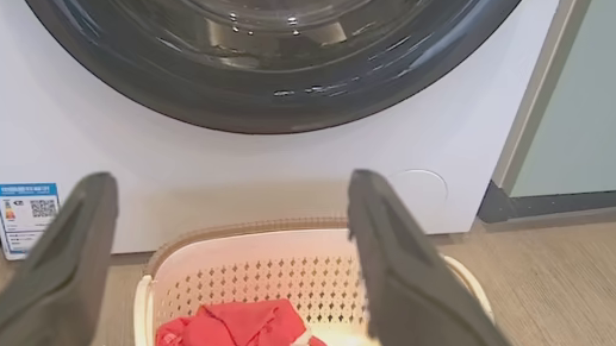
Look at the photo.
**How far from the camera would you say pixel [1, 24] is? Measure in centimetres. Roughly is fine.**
50 cm, roughly.

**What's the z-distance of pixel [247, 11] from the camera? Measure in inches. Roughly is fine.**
The camera is 22 in from pixel [247, 11].

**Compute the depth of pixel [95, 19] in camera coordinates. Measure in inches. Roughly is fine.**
About 20 in from the camera.

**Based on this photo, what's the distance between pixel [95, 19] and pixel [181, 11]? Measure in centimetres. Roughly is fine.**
Approximately 8 cm.

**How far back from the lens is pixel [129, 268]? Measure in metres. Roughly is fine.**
That's 0.74 m.

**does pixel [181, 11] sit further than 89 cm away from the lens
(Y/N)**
N

